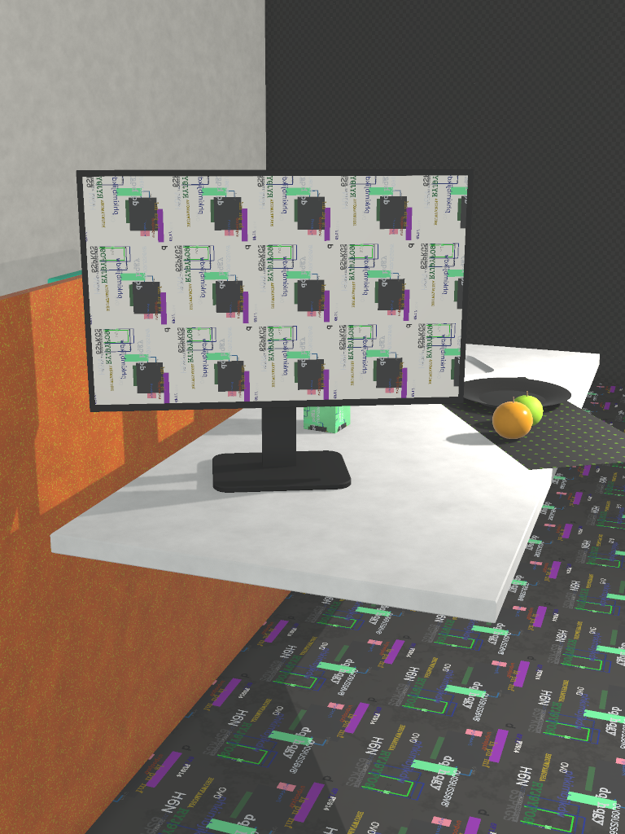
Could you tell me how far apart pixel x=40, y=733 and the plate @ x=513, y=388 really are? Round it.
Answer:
1.2m
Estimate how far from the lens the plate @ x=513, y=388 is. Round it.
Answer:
2.2m
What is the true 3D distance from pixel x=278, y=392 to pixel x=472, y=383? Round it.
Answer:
0.7m
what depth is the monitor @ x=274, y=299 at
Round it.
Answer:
1.6m
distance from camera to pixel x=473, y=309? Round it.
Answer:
5.4m
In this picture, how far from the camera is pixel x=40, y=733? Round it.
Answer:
1.8m
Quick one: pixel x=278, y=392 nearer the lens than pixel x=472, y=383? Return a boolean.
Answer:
True
